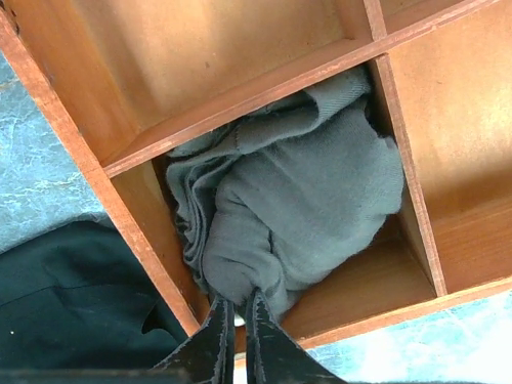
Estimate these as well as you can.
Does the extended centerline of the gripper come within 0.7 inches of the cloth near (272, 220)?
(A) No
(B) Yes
A
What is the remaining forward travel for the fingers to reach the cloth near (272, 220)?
0.3 inches.
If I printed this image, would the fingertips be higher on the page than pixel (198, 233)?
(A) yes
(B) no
B
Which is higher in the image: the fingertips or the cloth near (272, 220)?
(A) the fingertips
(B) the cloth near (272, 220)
B
